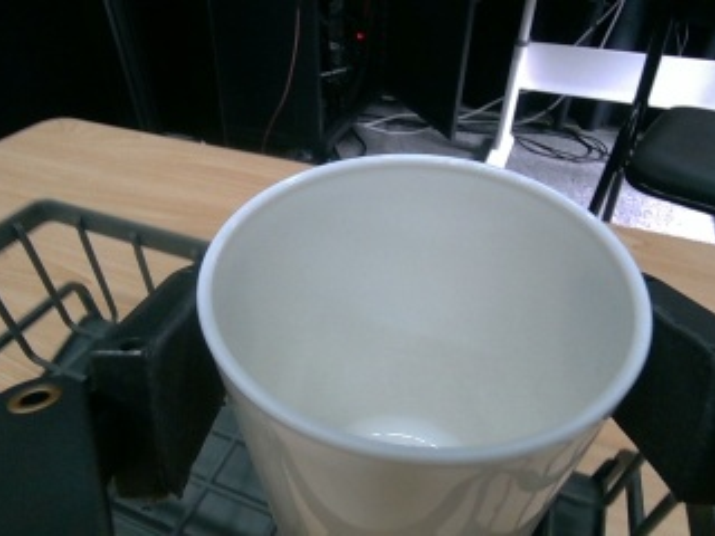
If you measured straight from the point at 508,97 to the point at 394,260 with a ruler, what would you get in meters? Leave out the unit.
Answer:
1.70
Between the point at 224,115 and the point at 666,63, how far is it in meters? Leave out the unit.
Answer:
1.35
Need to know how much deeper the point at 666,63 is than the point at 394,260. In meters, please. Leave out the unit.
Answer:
1.31
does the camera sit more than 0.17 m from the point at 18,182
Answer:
Yes
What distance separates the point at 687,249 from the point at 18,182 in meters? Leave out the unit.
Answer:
0.53
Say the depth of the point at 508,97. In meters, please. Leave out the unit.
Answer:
1.63
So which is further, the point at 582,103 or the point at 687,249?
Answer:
point at 582,103
